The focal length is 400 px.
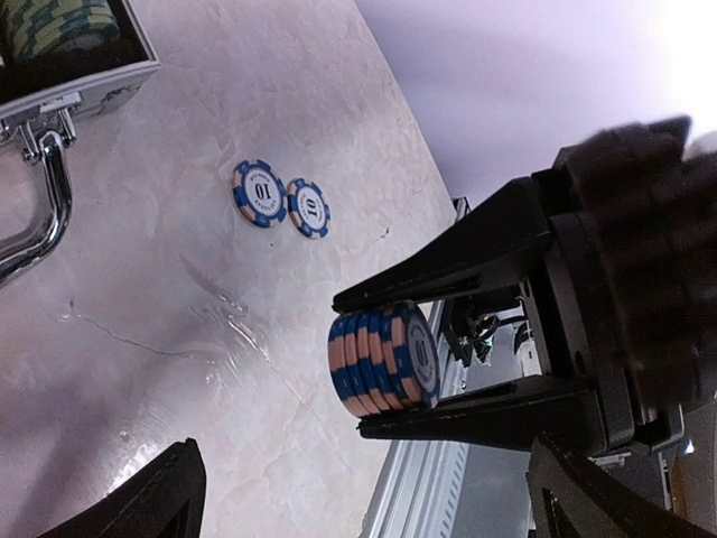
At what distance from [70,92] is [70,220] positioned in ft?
0.15

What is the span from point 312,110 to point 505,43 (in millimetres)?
364

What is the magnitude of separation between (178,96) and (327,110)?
151 mm

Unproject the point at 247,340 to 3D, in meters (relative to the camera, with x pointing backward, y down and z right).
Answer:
(-0.177, 0.033, -0.053)

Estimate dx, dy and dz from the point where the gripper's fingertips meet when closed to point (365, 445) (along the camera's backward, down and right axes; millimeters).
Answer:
(-141, 61, 2)

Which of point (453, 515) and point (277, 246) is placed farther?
point (453, 515)

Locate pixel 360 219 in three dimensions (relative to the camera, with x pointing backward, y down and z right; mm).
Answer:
(-304, -39, 0)

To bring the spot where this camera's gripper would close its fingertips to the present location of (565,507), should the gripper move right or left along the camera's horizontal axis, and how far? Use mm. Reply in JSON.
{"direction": "right", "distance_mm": 47}

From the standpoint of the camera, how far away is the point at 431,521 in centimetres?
27.8

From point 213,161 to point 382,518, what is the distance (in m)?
0.24

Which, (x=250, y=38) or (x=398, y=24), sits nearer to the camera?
(x=250, y=38)

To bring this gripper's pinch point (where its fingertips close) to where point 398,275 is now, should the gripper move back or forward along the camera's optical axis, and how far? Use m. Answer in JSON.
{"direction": "forward", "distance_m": 0.033}

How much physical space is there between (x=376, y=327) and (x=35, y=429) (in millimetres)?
117

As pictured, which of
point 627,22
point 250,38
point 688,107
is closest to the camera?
point 250,38

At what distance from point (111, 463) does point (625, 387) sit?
162mm

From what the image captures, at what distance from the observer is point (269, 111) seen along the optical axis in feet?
0.77

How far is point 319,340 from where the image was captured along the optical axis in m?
0.22

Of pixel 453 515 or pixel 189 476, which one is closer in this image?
pixel 189 476

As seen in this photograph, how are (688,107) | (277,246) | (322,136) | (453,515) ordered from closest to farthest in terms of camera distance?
(277,246) → (322,136) → (453,515) → (688,107)

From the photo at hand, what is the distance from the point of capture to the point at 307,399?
0.662ft

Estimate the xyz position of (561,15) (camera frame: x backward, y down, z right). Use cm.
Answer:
(-41.8, -35.1, 27.9)

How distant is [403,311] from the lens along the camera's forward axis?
5.03 inches

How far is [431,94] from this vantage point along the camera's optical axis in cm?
54.1

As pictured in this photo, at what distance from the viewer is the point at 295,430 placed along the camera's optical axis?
0.613 feet

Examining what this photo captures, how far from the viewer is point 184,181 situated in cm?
16.6

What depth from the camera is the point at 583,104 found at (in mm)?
477

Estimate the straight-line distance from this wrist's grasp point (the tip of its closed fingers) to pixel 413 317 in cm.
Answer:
5.1
